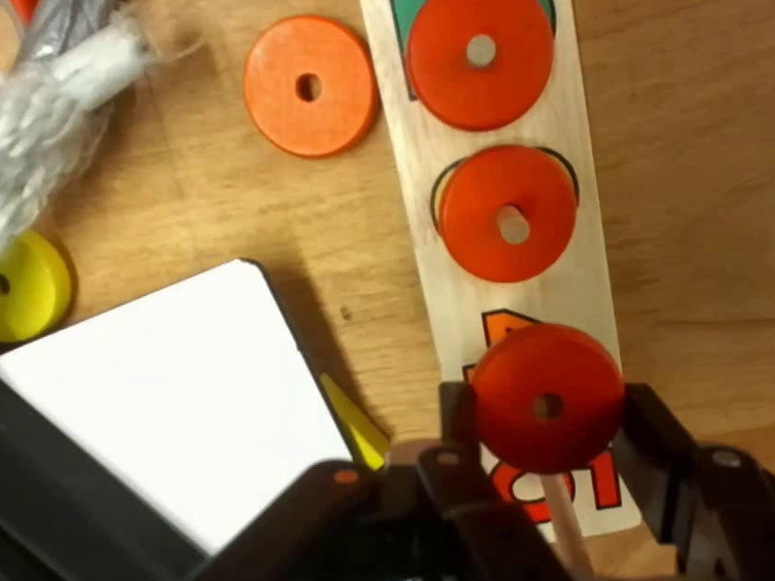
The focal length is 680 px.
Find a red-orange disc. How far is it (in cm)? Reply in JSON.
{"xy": [548, 378], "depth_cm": 15.3}
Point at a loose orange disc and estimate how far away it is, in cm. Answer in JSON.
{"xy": [282, 89], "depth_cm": 18.4}
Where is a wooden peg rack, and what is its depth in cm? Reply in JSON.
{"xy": [560, 302], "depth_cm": 20.4}
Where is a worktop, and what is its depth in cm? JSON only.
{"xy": [756, 277], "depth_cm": 20.7}
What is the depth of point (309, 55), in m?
0.181
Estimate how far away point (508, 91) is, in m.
0.181
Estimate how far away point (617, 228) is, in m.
0.203
